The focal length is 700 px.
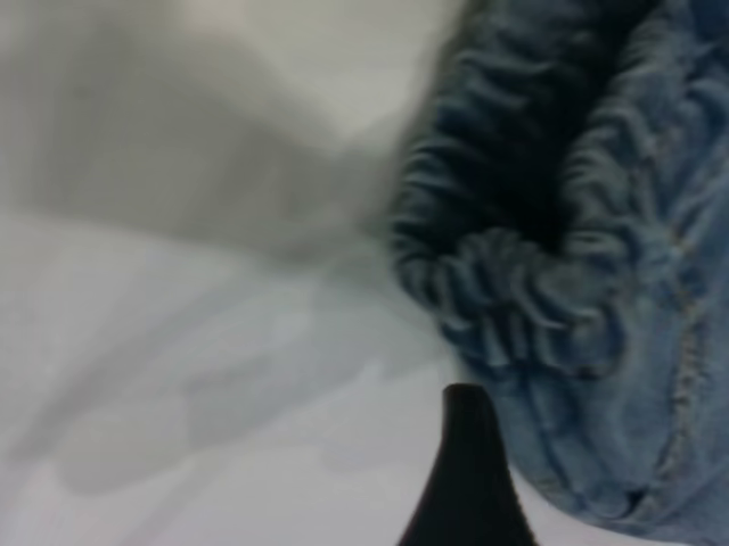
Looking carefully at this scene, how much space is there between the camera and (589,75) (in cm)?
13.8

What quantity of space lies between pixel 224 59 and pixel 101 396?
0.063 metres

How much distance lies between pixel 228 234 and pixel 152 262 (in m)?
0.014

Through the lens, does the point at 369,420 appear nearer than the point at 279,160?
No

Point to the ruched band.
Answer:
(537, 295)

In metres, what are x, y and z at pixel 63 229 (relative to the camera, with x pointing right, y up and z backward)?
(-0.048, 0.008, -0.109)

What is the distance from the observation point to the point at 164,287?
0.123 meters

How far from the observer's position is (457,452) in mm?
100

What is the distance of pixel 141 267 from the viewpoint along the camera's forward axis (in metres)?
0.119

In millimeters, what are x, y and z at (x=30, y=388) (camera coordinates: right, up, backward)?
(-57, -18, -118)

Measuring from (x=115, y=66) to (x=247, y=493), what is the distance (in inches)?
3.76

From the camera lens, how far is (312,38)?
0.117 metres

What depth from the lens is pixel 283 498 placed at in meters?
0.163

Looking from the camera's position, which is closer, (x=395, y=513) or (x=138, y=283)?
(x=138, y=283)

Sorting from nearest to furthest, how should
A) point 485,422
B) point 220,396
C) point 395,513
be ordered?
point 485,422 → point 220,396 → point 395,513

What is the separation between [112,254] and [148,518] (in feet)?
0.200

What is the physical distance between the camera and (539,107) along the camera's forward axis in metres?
0.139

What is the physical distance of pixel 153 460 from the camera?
0.138 meters
